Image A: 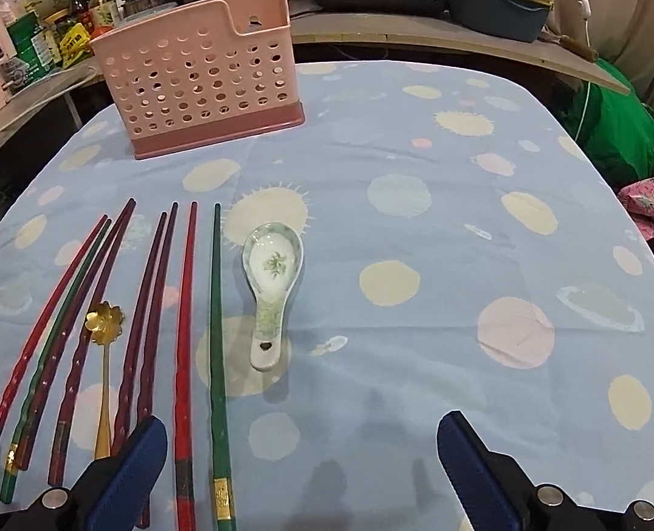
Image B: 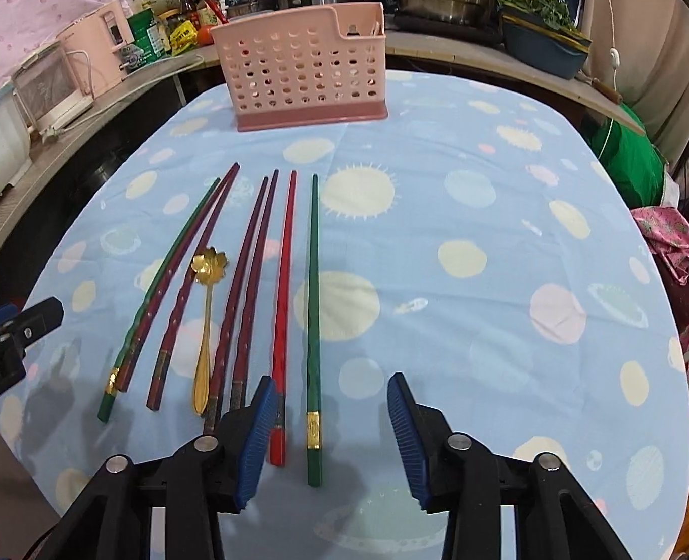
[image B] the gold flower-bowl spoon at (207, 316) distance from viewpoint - 7.7 inches
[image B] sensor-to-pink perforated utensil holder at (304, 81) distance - 11.6 inches
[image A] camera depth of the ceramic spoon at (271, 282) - 8.9 inches
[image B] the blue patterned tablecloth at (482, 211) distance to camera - 9.2 inches
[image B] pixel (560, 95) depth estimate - 18.0 inches
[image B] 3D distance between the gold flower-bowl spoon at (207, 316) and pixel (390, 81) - 17.7 inches
